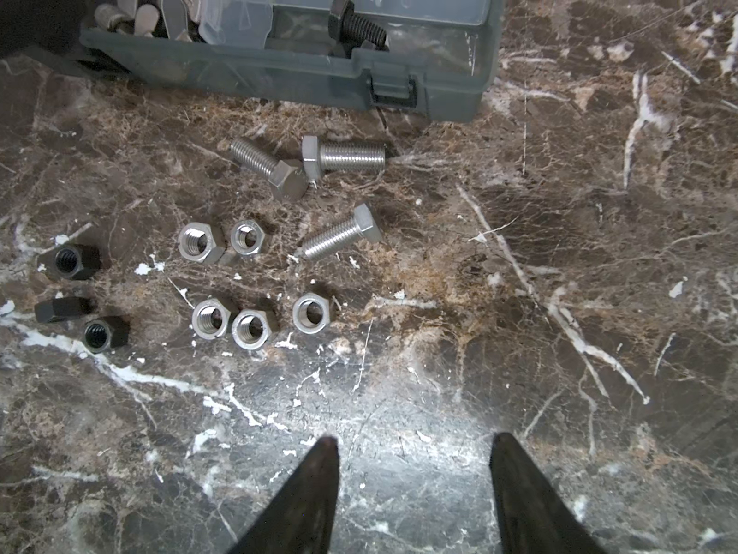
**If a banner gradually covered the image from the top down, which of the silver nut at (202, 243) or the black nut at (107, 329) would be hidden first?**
The silver nut

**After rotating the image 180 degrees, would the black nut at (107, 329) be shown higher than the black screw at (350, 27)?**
Yes

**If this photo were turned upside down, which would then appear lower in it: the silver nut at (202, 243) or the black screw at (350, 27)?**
The black screw

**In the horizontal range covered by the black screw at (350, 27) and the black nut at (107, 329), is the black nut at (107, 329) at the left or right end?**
Left

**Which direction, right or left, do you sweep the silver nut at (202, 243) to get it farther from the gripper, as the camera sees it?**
Left

